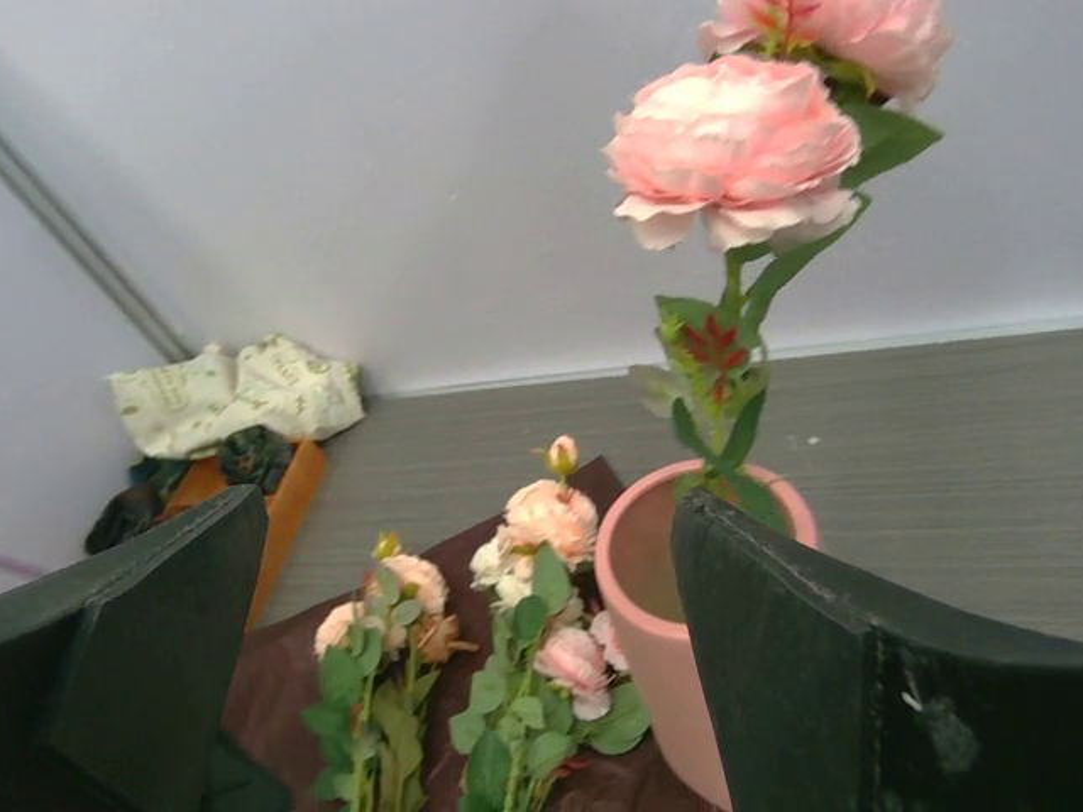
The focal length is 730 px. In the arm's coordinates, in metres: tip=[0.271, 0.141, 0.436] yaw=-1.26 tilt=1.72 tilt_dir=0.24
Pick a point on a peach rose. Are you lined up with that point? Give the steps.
Peach rose: pixel (731, 148)
Spot straight below the gripper: below the image
Gap right in the image ≈ 0.084 m
Gap up in the image ≈ 0.107 m
Image right, in the arm's axes = (cos(yaw), sin(yaw)) = (cos(-1.26), sin(-1.26)) = (0.306, -0.952)
Image up, in the arm's axes = (-sin(yaw), cos(yaw)) = (0.952, 0.306)
Move = gap right × image right + gap up × image up = 0.084 × (0.306, -0.952) + 0.107 × (0.952, 0.306) = (0.128, -0.047) m
Goal = tip + move = (0.271, 0.141) + (0.128, -0.047) = (0.399, 0.094) m
Length of the move = √(0.128² + (-0.047)²) = 0.136 m
Lined up (within 0.02 m)? 0.136 ≥ 0.02, so no
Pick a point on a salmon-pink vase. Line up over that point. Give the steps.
Salmon-pink vase: pixel (632, 557)
Spot straight below the gripper: below the image
Gap right in the image ≈ 0.006 m
Gap up in the image ≈ 0.103 m
Image right, in the arm's axes = (cos(yaw), sin(yaw)) = (cos(-1.26), sin(-1.26)) = (0.306, -0.952)
Image up, in the arm's axes = (-sin(yaw), cos(yaw)) = (0.952, 0.306)
Move = gap right × image right + gap up × image up = 0.006 × (0.306, -0.952) + 0.103 × (0.952, 0.306) = (0.100, 0.026) m
Goal = tip + move = (0.271, 0.141) + (0.100, 0.026) = (0.371, 0.167) m
Length of the move = √(0.100² + 0.026²) = 0.103 m
Lined up before the move (within 0.02 m)? 0.103 ≥ 0.02, so no
